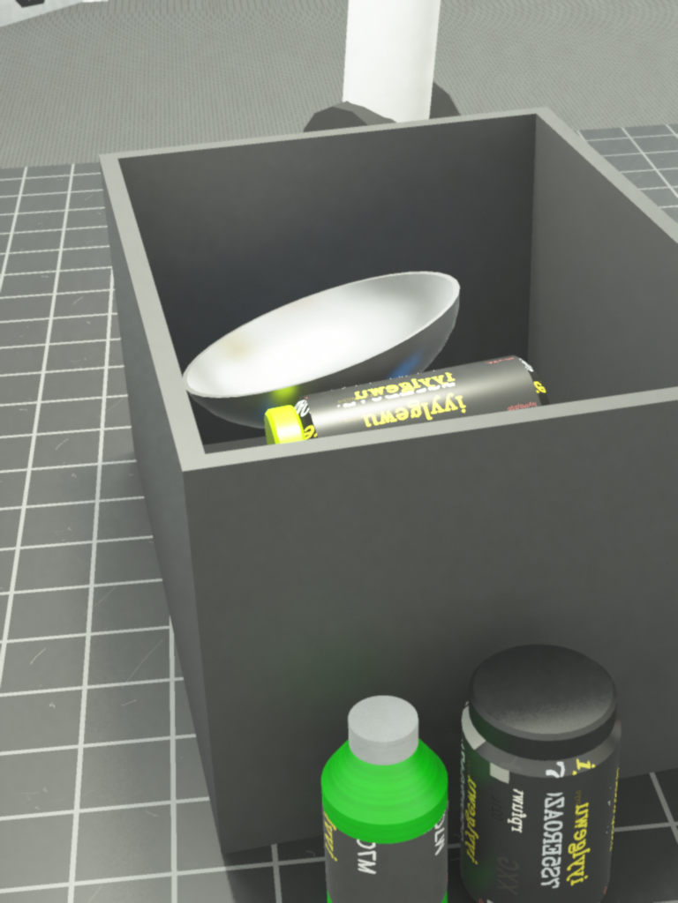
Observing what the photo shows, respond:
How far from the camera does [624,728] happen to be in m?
0.76

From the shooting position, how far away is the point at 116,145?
3.81m

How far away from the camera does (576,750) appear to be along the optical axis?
63.6cm

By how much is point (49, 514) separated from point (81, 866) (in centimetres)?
32.3

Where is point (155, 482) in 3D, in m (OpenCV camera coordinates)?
(-0.103, 0.018, 0.844)

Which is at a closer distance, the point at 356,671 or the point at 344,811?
the point at 344,811

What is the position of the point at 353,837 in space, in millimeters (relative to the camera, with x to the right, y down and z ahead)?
(6, 167, 651)

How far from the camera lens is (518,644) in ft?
2.34

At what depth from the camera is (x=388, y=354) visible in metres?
0.79

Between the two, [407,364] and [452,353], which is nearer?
[407,364]

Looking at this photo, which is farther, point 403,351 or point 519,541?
point 403,351

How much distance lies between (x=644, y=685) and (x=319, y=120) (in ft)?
2.17

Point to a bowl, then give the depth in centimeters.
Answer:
(326,345), 92.3 centimeters

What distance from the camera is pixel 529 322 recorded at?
1080mm

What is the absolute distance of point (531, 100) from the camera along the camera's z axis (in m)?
4.01

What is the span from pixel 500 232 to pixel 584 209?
0.11m

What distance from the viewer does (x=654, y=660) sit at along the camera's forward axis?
0.74 meters

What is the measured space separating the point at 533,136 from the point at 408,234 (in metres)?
0.11
